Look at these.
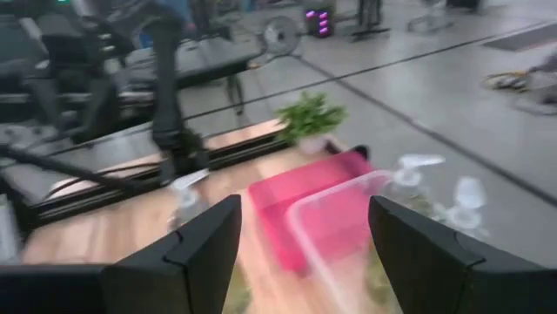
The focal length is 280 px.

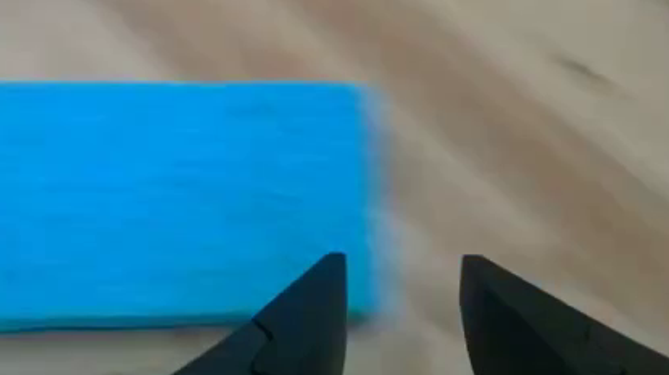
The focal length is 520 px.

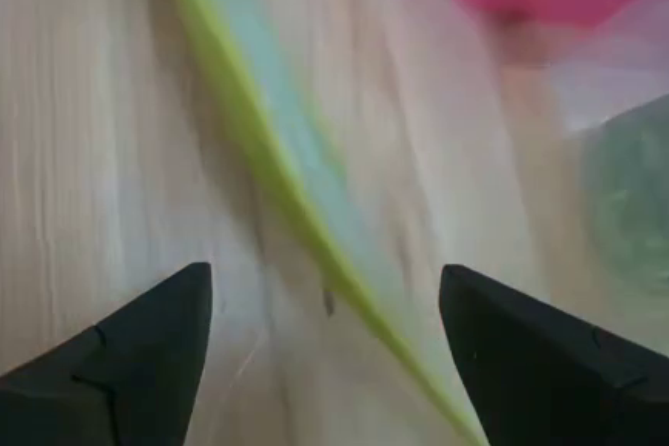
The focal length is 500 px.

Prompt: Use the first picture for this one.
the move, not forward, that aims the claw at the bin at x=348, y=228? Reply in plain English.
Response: The lateral and vertical move bringing the gripper in line with the bin at x=348, y=228 is 103 millimeters right and 205 millimeters down.

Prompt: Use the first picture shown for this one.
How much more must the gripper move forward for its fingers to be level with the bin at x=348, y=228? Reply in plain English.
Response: Depth-wise, along the approach, the bin at x=348, y=228 lies in front of the fingers by 287 millimeters.

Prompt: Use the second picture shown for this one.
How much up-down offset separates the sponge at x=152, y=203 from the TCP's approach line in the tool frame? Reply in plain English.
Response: The TCP, moving up or down in the tool frame to center on the sponge at x=152, y=203, needs to go 5 millimeters up.

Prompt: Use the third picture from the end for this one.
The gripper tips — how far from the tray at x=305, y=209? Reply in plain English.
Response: The distance from the fingertips to the tray at x=305, y=209 is 297 millimeters.

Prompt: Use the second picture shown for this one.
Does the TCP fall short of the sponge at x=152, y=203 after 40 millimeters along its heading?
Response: no

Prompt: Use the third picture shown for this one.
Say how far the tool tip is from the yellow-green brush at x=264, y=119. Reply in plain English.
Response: The gap from the gripper tips to the yellow-green brush at x=264, y=119 is around 43 millimeters.

